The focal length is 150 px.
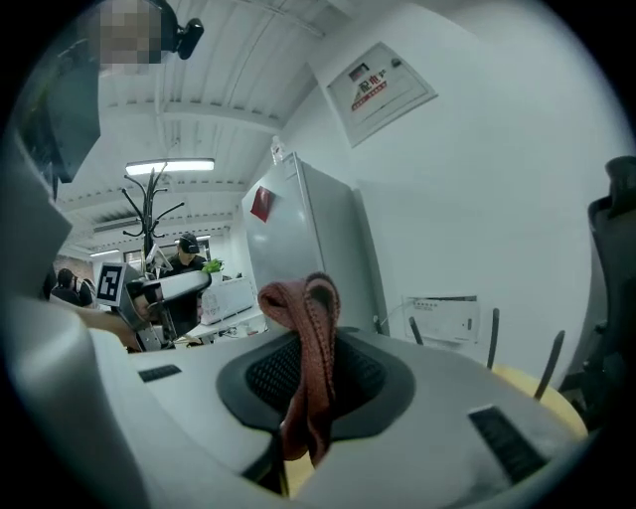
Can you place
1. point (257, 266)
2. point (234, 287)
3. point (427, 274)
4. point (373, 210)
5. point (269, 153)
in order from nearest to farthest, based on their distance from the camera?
point (427, 274)
point (373, 210)
point (257, 266)
point (234, 287)
point (269, 153)

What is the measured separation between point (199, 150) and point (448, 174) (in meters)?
2.701

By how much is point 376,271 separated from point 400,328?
1.222 feet

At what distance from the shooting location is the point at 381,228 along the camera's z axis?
642 millimetres

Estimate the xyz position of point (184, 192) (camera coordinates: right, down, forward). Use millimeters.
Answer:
(-2415, -1057, 2032)

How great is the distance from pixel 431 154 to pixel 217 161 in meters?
2.723

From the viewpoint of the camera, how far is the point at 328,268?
0.580 m

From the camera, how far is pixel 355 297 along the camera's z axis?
2.370ft

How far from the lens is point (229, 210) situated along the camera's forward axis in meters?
3.550

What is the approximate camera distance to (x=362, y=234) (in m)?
0.942

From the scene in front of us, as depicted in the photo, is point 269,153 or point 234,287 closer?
point 234,287

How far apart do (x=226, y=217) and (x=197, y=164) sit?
102.04 inches

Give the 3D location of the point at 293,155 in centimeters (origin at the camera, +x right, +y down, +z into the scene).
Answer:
(-10.4, -39.1, 54.5)

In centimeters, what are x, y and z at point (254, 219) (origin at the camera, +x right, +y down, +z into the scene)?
(-34.1, -17.0, 74.8)

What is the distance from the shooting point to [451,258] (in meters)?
0.438

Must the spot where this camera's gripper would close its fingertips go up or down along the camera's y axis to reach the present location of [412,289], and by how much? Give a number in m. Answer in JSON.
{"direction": "down", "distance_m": 0.111}

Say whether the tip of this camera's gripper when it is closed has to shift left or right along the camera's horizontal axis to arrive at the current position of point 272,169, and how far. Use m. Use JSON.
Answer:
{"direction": "left", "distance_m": 0.207}

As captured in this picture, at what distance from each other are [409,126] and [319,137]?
0.888 metres

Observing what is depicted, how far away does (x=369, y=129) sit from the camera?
0.579 meters

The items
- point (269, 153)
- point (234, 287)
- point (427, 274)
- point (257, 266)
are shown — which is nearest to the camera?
point (427, 274)

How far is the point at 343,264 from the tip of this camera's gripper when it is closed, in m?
0.587

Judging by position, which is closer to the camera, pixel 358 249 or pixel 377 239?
pixel 377 239

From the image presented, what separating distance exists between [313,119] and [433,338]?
179.1 cm

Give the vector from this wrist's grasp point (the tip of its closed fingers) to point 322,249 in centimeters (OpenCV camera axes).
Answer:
(2.0, -6.2, 46.8)

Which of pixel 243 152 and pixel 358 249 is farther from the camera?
pixel 243 152

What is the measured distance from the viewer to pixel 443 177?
41.1 cm

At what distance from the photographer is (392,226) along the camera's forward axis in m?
0.602
